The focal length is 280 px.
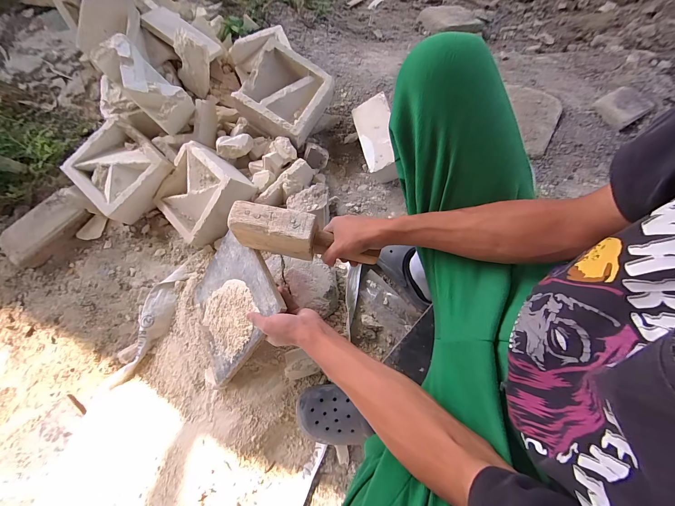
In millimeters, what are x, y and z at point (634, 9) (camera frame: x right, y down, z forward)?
(1045, -857, 1001)

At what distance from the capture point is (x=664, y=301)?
204 millimetres

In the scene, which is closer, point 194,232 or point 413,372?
point 413,372

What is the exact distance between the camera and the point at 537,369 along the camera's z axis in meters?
0.29

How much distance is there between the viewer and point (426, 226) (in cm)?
39.9

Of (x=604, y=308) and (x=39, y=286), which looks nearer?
(x=604, y=308)

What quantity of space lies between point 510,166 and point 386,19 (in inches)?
48.03

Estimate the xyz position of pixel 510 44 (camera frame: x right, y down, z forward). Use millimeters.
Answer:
(706, -853, 1163)

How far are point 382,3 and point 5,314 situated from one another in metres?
1.78

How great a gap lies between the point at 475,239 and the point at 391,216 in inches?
16.58

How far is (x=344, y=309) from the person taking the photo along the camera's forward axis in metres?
0.70

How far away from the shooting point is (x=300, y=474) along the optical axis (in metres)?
0.60

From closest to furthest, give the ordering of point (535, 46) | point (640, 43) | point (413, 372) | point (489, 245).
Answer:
point (489, 245) → point (413, 372) → point (640, 43) → point (535, 46)

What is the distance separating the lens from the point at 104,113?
77.5 cm

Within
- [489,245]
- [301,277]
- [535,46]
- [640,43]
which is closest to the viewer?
[489,245]

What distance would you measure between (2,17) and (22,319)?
1.11 m

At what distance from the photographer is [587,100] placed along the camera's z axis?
0.83 m

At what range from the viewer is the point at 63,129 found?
2.804 feet

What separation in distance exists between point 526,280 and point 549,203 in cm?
10.4

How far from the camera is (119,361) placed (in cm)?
68.1

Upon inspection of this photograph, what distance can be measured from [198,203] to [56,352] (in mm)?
501

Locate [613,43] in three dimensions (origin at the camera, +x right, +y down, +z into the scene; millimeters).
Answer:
(934, -709, 960)

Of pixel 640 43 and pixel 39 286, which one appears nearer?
pixel 39 286
